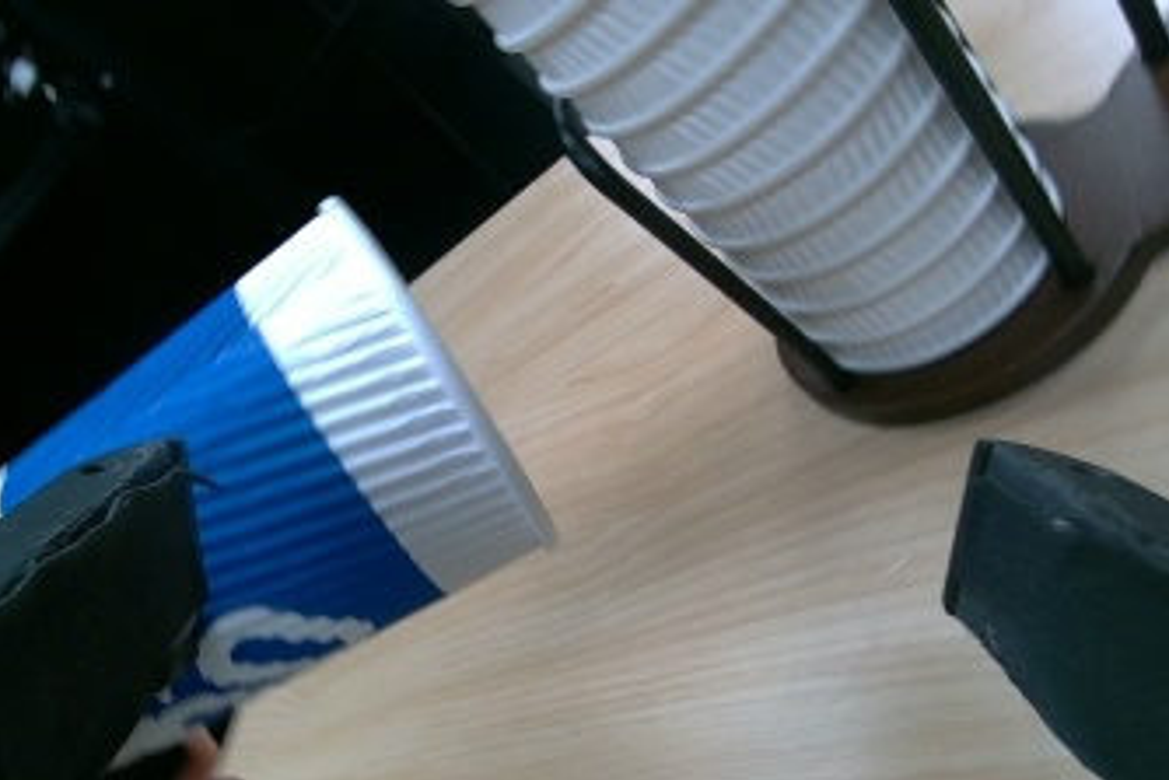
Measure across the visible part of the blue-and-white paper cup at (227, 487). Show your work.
Physical span ≈ 6.0 cm
Endpoints: (131, 371), (353, 641)
Apparent span = √((353 − 131)² + (641 − 371)²) = 350 px
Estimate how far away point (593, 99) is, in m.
0.181
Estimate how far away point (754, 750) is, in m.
0.208
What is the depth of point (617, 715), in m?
0.252
